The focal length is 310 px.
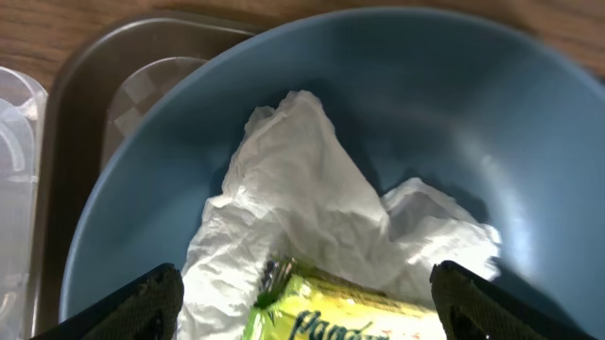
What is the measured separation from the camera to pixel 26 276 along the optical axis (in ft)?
0.44

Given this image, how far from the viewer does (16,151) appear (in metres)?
0.13

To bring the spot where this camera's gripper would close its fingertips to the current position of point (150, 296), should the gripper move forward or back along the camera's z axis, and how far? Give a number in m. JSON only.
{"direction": "back", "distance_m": 0.018}

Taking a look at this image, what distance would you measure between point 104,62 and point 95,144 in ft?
0.12

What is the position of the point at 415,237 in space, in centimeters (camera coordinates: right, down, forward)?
(4.4, 2.7, 12.2)

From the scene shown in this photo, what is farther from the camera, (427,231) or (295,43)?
(427,231)

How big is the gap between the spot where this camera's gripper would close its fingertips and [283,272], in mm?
17

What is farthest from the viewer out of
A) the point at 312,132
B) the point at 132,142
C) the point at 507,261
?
the point at 507,261

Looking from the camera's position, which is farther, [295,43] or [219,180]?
[219,180]

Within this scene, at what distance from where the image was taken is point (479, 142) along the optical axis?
0.12 meters

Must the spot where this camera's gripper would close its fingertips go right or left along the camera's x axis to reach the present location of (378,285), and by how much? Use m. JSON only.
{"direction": "right", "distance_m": 0.029}

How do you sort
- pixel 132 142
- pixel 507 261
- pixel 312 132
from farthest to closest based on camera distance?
pixel 507 261 → pixel 312 132 → pixel 132 142

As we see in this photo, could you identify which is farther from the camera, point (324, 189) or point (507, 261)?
point (507, 261)

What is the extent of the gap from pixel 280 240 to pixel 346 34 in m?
0.07

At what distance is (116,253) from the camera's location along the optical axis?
4.08 inches

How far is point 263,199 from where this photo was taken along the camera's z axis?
11.3 cm

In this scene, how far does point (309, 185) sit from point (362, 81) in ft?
0.14

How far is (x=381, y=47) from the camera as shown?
3.92 inches

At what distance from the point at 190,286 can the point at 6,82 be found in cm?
11.3

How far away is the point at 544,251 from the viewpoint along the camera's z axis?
12.7 centimetres

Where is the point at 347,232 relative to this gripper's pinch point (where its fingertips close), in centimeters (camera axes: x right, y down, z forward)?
(1.8, -1.0, 2.4)

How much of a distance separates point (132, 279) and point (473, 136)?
0.463 feet

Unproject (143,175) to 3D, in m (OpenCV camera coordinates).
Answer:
(-0.053, 0.001, 0.100)

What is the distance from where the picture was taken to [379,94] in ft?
0.40

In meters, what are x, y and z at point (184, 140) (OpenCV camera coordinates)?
(-0.040, -0.010, 0.102)

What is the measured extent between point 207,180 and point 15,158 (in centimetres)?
8.9

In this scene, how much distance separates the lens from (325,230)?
0.12m
